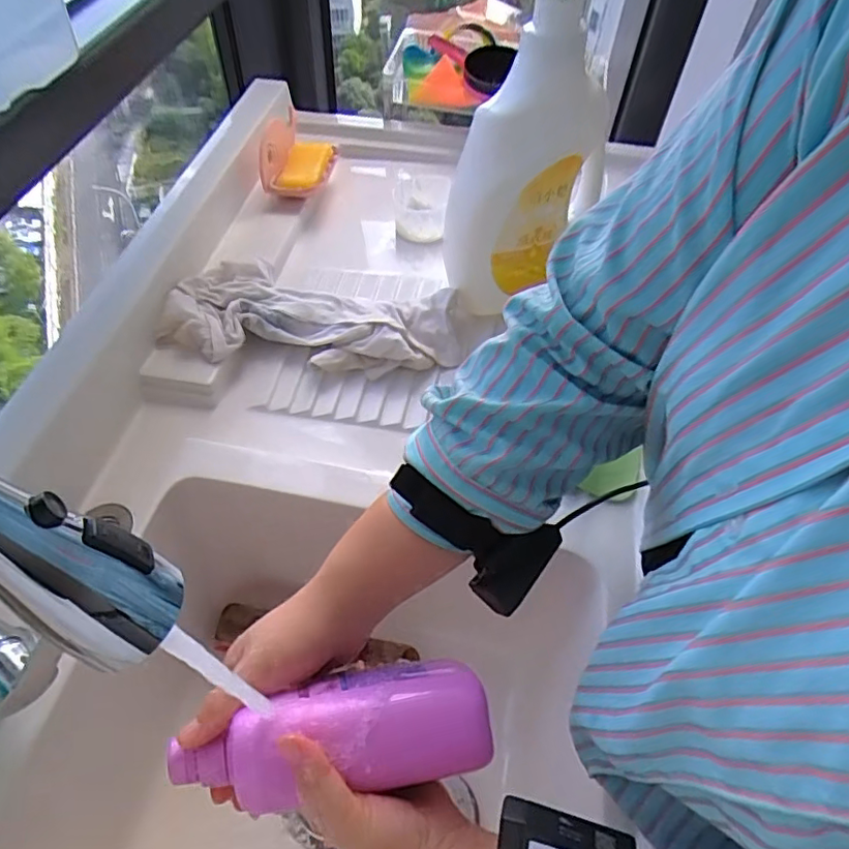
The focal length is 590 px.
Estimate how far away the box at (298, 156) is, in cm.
84.7
